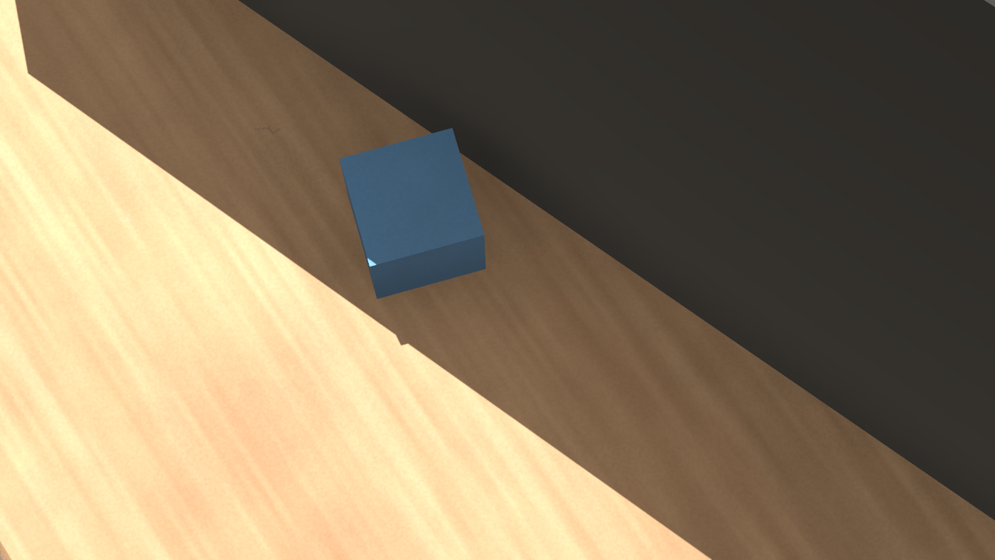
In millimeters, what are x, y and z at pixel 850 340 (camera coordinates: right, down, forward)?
(76, 13, 446)

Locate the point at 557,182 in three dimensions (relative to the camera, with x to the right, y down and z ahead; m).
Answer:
(0.014, -0.023, 0.485)

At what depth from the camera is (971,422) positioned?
44.1 centimetres

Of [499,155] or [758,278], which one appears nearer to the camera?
[758,278]

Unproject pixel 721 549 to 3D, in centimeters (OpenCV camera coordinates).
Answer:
(5.3, 6.3, 48.7)

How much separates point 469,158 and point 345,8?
0.187 feet

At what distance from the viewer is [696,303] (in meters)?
0.496

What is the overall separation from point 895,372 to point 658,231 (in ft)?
0.204

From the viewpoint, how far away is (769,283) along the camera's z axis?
449mm

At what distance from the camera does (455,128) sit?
50.1cm

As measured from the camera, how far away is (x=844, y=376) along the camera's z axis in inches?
18.48

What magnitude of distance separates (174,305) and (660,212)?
0.415 ft

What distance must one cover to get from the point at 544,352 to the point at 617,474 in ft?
0.113

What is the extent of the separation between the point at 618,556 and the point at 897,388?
0.080 m

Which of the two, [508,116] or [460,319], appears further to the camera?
[460,319]

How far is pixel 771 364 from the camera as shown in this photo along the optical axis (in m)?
0.498

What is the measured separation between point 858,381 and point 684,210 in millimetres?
60

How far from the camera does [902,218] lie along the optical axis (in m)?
0.371

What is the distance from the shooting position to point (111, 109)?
51.9cm

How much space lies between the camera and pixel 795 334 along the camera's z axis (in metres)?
0.467

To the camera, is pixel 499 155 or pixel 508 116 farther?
pixel 499 155
